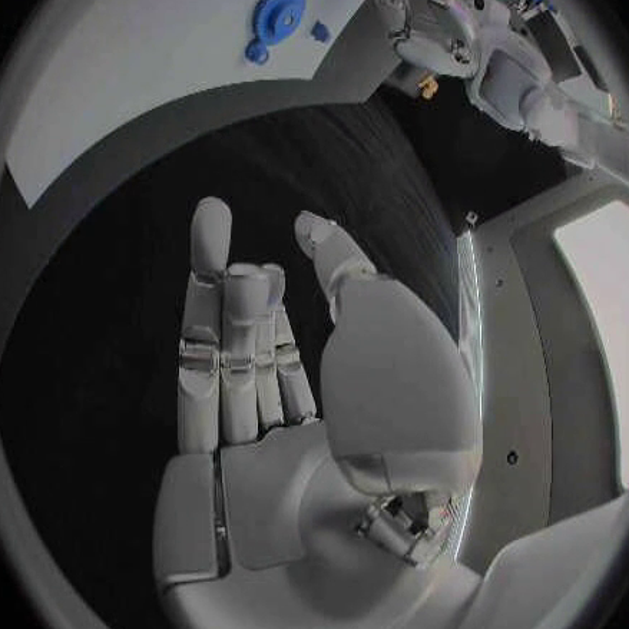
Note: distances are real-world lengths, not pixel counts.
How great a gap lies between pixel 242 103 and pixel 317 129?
0.945 meters

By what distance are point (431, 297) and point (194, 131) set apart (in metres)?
1.673

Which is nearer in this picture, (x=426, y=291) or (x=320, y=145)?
(x=320, y=145)

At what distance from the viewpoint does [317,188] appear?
2.752 ft

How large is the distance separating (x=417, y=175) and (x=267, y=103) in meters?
2.169

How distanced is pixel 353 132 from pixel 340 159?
0.363m

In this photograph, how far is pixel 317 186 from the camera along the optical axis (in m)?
0.840

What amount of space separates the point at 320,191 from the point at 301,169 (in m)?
0.121

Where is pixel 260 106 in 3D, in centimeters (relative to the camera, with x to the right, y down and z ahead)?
(-8.6, -25.8, 22.5)

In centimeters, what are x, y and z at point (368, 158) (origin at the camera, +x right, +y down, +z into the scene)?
(38.7, -89.6, 117.4)

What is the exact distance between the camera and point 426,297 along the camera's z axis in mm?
1345

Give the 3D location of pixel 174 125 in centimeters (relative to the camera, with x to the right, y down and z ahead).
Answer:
(-15.3, -16.2, 13.6)

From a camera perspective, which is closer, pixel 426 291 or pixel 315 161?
pixel 315 161

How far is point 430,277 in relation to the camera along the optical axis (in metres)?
1.459

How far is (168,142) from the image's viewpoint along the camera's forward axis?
0.146 m

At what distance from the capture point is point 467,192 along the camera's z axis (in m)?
1.862

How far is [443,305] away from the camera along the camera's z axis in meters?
1.560

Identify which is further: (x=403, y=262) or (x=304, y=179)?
(x=403, y=262)

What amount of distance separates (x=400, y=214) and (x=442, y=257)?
0.836m

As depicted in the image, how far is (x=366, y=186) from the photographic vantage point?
1078mm

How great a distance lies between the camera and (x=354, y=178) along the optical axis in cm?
102.4
